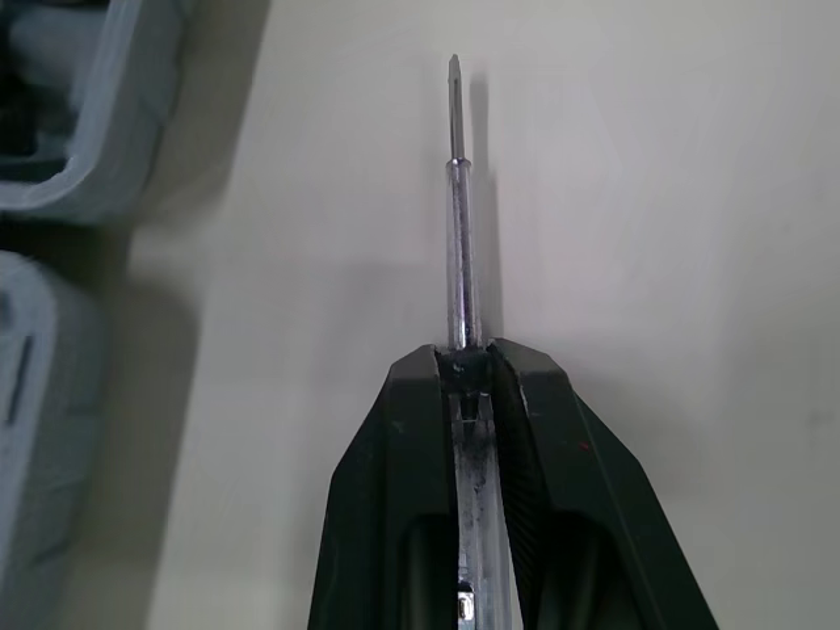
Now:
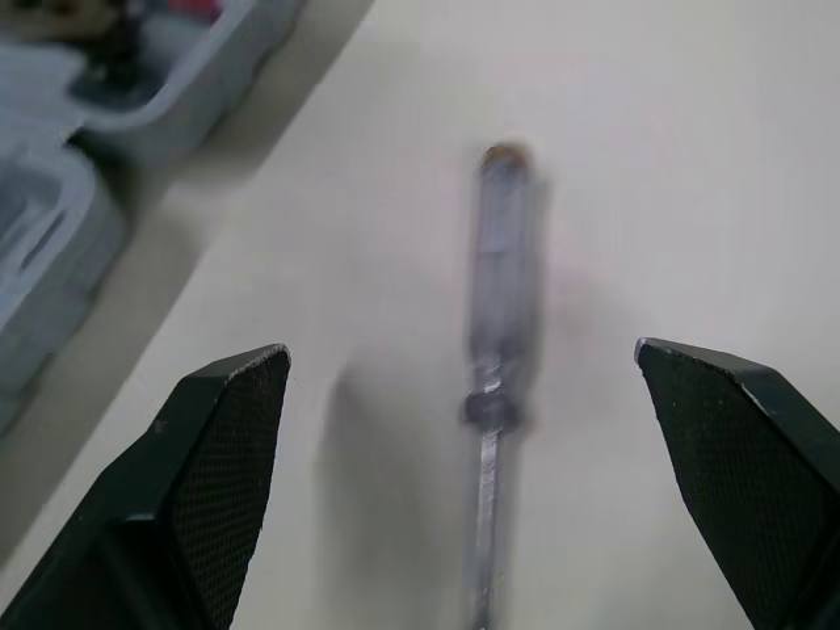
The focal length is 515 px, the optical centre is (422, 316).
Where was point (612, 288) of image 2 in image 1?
[667, 232]
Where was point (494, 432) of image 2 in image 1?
hidden
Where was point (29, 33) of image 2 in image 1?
out of view
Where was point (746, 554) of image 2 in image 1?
on the gripper
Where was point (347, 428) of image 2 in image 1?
hidden
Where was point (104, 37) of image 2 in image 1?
out of view
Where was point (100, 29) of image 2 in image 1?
out of view
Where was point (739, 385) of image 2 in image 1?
on the gripper
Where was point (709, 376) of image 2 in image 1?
on the gripper
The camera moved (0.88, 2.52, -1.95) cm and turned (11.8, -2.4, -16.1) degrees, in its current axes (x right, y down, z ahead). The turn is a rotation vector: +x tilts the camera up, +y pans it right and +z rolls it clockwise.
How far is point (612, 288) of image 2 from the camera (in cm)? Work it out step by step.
In image 1: (667, 232)
Lens distortion: small
With the camera's turn undone = (667, 232) rotated by (-11.8, 2.4, 16.1) degrees = (693, 413)
Disparity in y = 413 - 288 = 125 px
Pixels from centre = 413 - 316 = 97 px
Depth = (focal length * move down - pixels from centre * move ahead) / disparity = (515 * 2.52 - 97 * (-1.95)) / 125 = (1297.8 - (-189.15)) / 125 = 1486.95 / 125 = 11.9 cm
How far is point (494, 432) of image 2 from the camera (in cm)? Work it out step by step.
In image 1: hidden, so can't triangulate
Estimated depth ~ 10.8 cm
